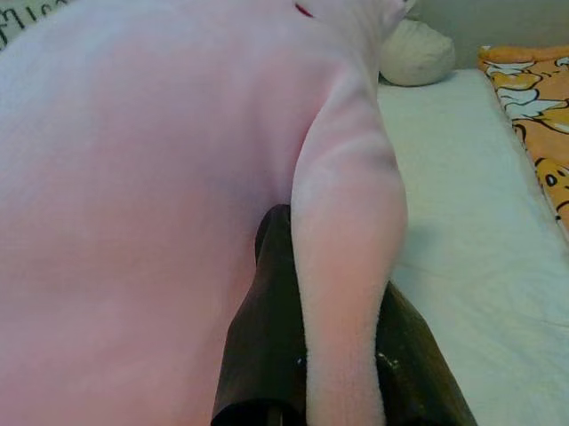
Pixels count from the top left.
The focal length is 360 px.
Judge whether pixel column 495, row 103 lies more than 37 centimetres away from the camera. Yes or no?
yes
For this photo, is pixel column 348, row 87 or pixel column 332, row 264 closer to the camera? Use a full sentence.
Looking at pixel column 348, row 87 and pixel column 332, row 264, the camera sits closer to pixel column 332, row 264.
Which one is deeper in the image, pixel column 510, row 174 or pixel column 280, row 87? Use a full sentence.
Out of pixel column 280, row 87 and pixel column 510, row 174, the one further from the camera is pixel column 510, row 174.
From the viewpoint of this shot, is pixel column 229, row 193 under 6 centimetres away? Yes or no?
no
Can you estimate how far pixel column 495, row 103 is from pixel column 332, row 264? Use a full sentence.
The real-world distance between pixel column 332, row 264 and pixel column 495, row 103 is approximately 81.3 centimetres.
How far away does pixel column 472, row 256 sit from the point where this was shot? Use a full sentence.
Pixel column 472, row 256 sits 37.8 centimetres from the camera.
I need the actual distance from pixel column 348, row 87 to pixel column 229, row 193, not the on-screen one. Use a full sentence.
Measured point to point, pixel column 348, row 87 and pixel column 229, row 193 are 4.7 centimetres apart.
